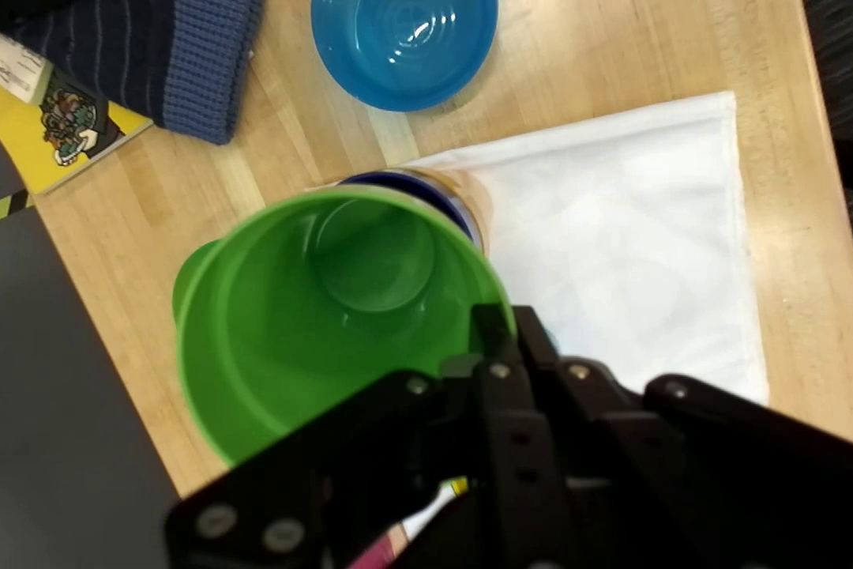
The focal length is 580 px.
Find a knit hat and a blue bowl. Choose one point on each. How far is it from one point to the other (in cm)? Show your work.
Knit hat: at (205, 72), depth ≈ 41.6 cm
Blue bowl: at (404, 55), depth ≈ 42.0 cm
Offset in the image plane ≈ 14.3 cm
Depth offset = 42.0 - 41.6 = 0.4 cm
Distance = √(offset in the image plane² + depth offset²) = √(14.3² + 0.4²) = 14.3 cm
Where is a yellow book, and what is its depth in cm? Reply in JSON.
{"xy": [0, 103], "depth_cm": 48.8}
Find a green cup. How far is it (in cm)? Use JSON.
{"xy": [340, 332], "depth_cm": 26.2}
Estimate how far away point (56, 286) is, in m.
1.749
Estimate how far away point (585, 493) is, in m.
0.093
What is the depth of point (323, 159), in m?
0.457
